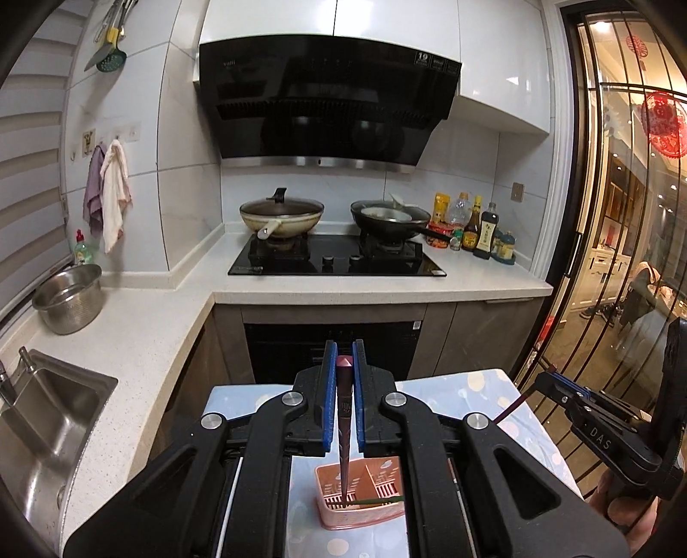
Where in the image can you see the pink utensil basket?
(361, 511)

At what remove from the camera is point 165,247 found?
0.637m

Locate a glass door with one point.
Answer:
[623,258]

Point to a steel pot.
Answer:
(69, 298)

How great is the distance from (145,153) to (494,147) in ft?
5.222

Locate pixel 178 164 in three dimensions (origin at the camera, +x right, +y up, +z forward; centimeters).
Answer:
(-52.4, 36.2, 65.9)

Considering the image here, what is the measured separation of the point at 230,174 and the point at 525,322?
59.87 inches

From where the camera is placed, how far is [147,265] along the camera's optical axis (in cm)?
64.5

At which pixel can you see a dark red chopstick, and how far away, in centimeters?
(345, 425), 11.5 centimeters

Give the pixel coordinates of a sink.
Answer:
(47, 412)

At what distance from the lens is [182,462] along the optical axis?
4.5 cm

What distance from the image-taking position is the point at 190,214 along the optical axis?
802 millimetres

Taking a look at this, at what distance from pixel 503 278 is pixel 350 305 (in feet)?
2.154

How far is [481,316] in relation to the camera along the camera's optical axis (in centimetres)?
90.1

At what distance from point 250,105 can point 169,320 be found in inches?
29.92

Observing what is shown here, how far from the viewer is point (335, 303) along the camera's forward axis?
771 mm

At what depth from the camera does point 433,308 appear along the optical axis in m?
0.849

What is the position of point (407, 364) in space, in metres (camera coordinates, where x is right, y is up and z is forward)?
(0.241, -0.328, 0.958)

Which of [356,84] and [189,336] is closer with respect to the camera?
[189,336]

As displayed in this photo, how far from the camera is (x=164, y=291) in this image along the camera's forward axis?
669mm

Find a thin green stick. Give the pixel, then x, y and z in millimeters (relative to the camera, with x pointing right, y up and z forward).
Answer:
(382,500), at (40, -230, 199)

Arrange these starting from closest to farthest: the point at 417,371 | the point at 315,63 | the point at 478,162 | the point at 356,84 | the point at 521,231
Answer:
the point at 315,63 < the point at 356,84 < the point at 417,371 < the point at 521,231 < the point at 478,162

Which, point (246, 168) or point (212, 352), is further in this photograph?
point (246, 168)
